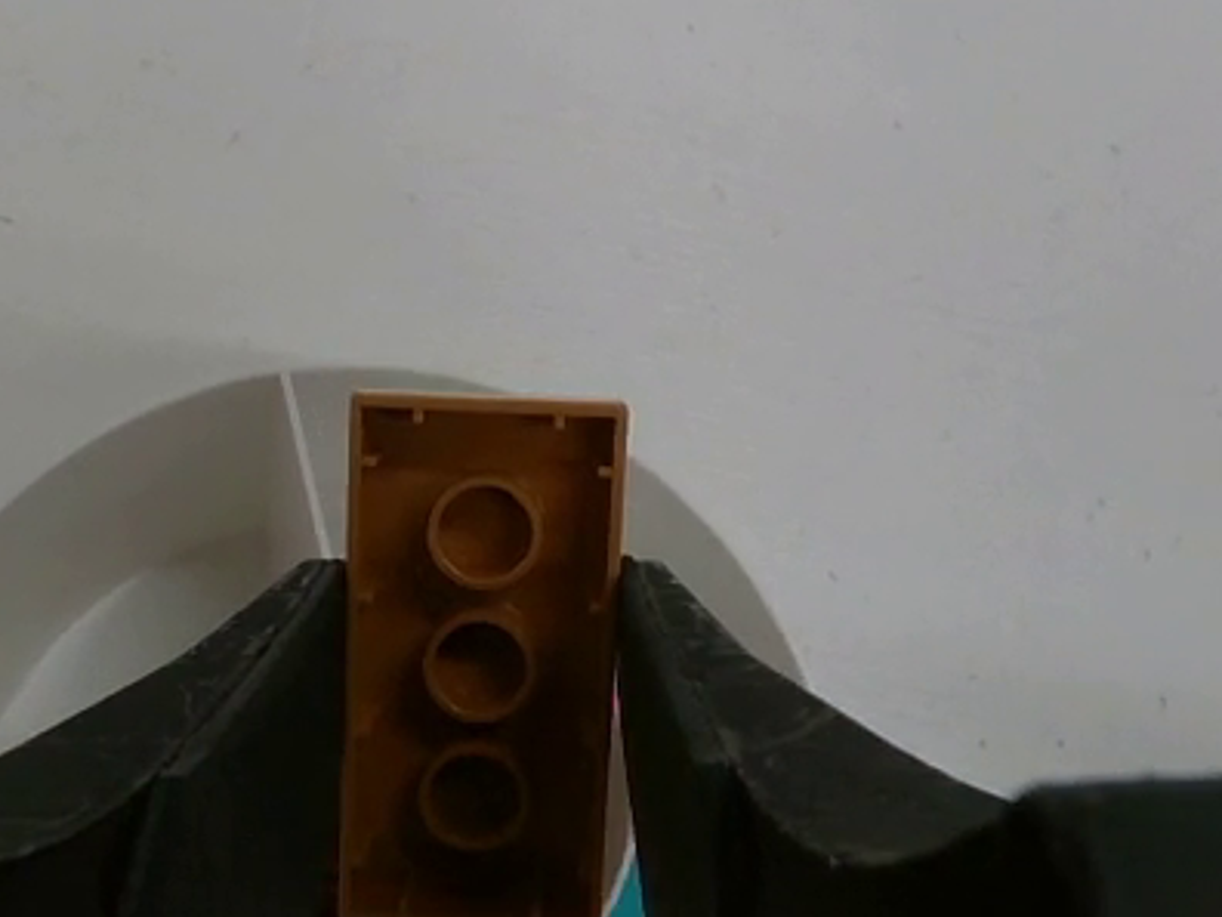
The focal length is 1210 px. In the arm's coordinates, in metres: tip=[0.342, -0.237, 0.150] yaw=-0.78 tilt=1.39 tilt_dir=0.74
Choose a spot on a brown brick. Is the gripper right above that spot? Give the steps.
Brown brick: pixel (486, 504)
Going straight down, the gripper lands at: (473, 584)
Error right in the picture: about -0.002 m
Error up in the picture: about 0.004 m
Picture right, in the arm's axes = (cos(yaw), sin(yaw)) = (cos(-0.78), sin(-0.78)) = (0.711, -0.703)
Picture up, in the arm's axes = (-sin(yaw), cos(yaw)) = (0.703, 0.711)
Move = error right * picture right + error up * picture up = -0.002 * (0.711, -0.703) + 0.004 * (0.703, 0.711) = (0.001, 0.004) m
Target = tip + move = (0.342, -0.237) + (0.001, 0.004) = (0.343, -0.233) m
Distance to move = sqrt(0.001^2 + 0.004^2) = 0.004 m
Lined up (within 0.02 m)? 0.004 < 0.02, so yes
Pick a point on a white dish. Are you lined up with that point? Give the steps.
White dish: pixel (66, 544)
Going straight down, the gripper lands at: (473, 584)
Error right in the picture: about -0.057 m
Error up in the picture: about 0.026 m
Picture right, in the arm's axes = (cos(yaw), sin(yaw)) = (cos(-0.78), sin(-0.78)) = (0.711, -0.703)
Picture up, in the arm's axes = (-sin(yaw), cos(yaw)) = (0.703, 0.711)
Move = error right * picture right + error up * picture up = -0.057 * (0.711, -0.703) + 0.026 * (0.703, 0.711) = (-0.022, 0.059) m
Target = tip + move = (0.342, -0.237) + (-0.022, 0.059) = (0.320, -0.178) m
Distance to move = sqrt((-0.022)^2 + 0.059^2) = 0.063 m
Lined up (within 0.02 m)? 0.063 >= 0.02, so no
